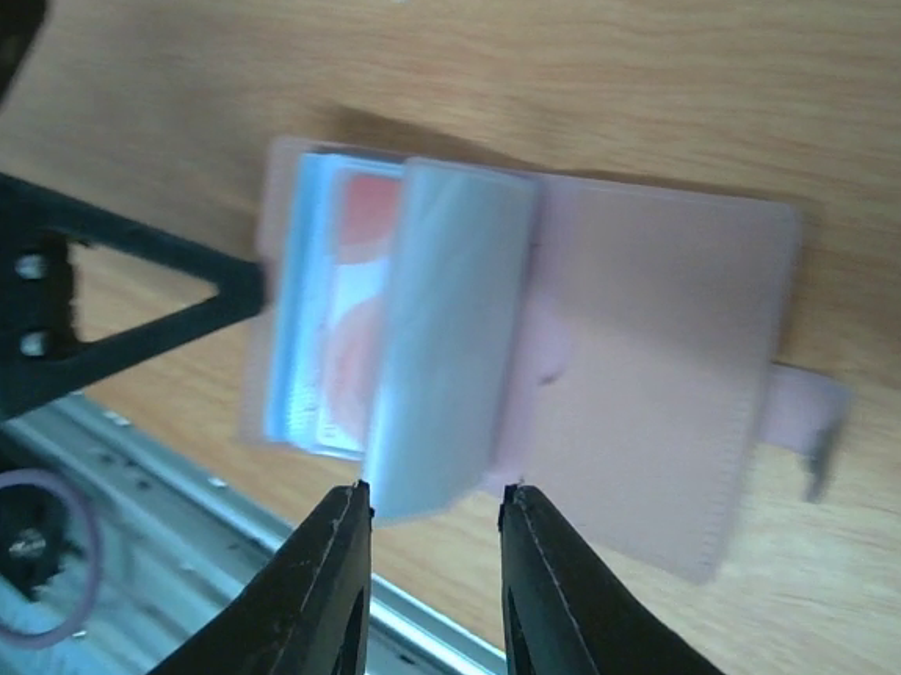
the translucent sleeve near x=452, y=335 distance (gripper tips) (inches) = 3.0
